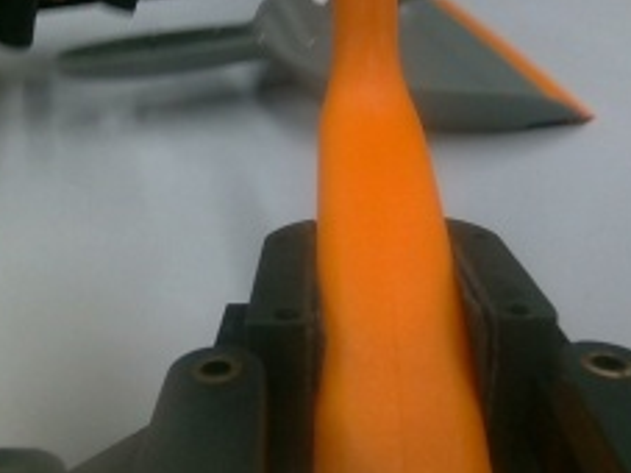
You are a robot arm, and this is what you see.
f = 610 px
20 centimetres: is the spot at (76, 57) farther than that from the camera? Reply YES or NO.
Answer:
YES
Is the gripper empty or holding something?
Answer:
Holding something
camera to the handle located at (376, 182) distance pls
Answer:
9.9 centimetres
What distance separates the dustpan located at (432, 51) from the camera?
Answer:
36.0 centimetres
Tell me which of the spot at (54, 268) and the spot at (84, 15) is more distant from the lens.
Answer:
the spot at (84, 15)
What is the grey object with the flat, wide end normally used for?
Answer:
Collecting swept-up dirt
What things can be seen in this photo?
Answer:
A dark gripper, an orange handle and a grey dustpan with an orange edge on a pale surface.
